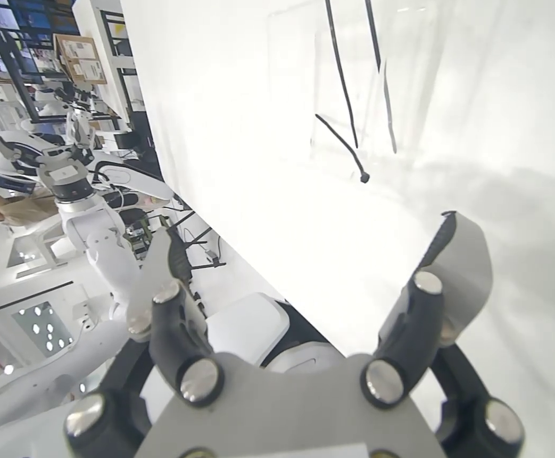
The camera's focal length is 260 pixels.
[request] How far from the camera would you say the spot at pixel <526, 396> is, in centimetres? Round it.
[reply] It's about 13 centimetres away.
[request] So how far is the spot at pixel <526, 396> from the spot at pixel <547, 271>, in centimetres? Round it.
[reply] roughly 8 centimetres
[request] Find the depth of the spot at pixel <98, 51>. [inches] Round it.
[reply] It's about 55 inches away.
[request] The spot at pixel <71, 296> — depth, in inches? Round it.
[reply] 205 inches or so.
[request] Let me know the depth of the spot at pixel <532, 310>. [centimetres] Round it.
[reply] Somewhere near 11 centimetres.
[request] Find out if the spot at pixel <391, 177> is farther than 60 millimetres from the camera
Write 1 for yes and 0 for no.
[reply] 1
